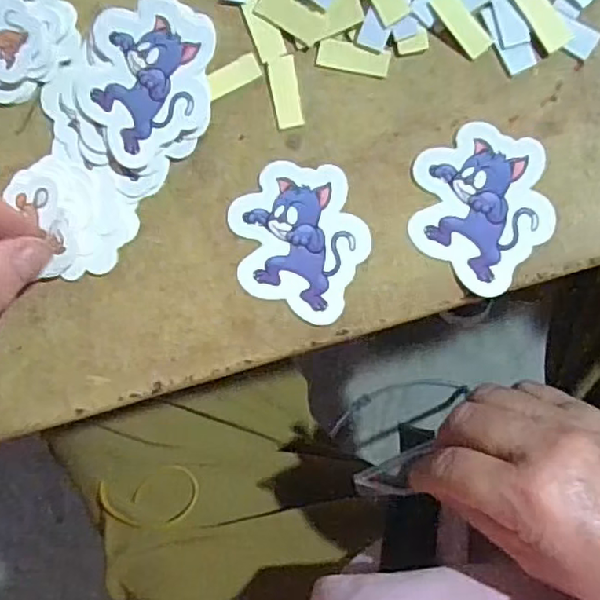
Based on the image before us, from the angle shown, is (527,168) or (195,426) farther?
(195,426)

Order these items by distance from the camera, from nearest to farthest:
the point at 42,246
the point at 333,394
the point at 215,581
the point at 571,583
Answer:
the point at 42,246 < the point at 571,583 < the point at 215,581 < the point at 333,394

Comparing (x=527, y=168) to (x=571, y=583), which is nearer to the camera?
(x=527, y=168)

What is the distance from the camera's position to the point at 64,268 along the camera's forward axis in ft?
0.809

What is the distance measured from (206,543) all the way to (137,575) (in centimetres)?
4.8

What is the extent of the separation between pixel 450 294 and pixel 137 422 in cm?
24.0

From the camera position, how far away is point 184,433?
398 millimetres

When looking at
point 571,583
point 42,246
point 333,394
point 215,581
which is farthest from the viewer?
point 333,394

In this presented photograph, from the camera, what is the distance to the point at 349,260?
0.239 metres

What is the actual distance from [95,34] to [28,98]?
0.039 m

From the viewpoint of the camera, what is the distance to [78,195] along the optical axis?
0.806ft

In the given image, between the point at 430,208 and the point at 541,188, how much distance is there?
4.2 cm

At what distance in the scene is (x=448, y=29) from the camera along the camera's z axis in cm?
23.4

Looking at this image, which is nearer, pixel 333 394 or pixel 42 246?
pixel 42 246

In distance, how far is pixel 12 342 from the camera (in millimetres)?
252

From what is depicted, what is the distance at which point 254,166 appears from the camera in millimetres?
244

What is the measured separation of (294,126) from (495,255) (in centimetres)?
9.3

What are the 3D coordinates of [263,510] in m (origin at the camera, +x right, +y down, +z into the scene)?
(-0.024, 0.139, 0.403)

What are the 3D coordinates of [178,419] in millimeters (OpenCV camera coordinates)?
(-79, 78, 399)

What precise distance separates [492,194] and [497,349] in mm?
734

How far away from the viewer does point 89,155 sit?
0.248 m

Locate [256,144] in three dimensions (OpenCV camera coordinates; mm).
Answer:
(-17, -63, 245)

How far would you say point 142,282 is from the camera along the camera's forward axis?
0.813 ft
